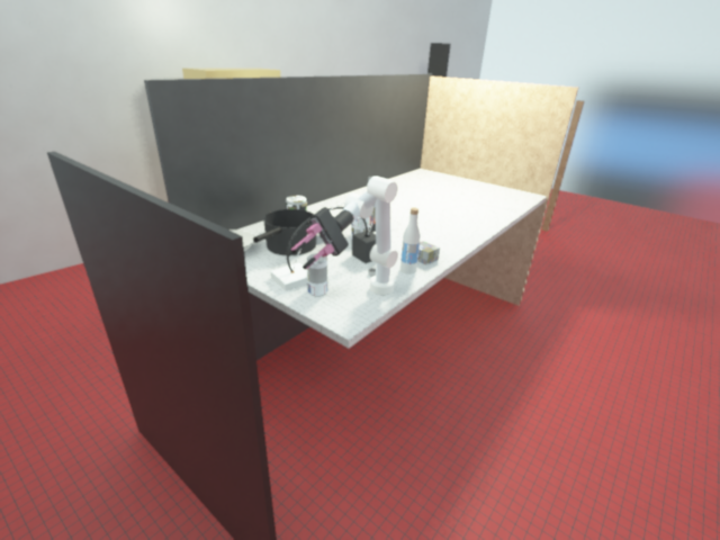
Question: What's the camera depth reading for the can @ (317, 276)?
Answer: Approximately 1.22 metres.

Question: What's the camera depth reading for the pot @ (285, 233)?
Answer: Approximately 1.45 metres.

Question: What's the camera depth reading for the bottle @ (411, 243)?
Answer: Approximately 1.35 metres.

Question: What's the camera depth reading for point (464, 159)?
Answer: Approximately 2.50 metres.

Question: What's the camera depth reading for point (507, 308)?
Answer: Approximately 2.57 metres.

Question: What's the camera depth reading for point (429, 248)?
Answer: Approximately 1.48 metres.

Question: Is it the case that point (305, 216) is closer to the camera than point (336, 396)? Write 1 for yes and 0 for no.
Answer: 1

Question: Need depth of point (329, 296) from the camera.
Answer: Its depth is about 1.26 metres.

